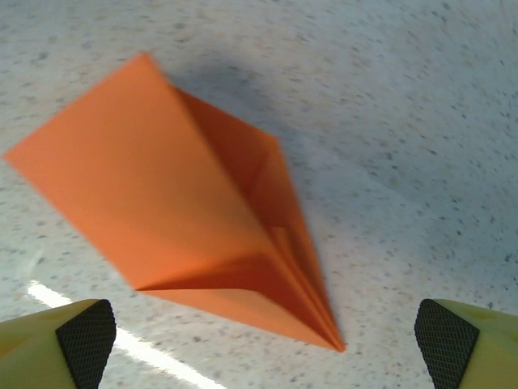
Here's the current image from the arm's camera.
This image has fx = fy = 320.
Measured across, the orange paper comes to 0.12 m.
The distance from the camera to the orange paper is 0.15 m.
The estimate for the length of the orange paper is 0.19 m.
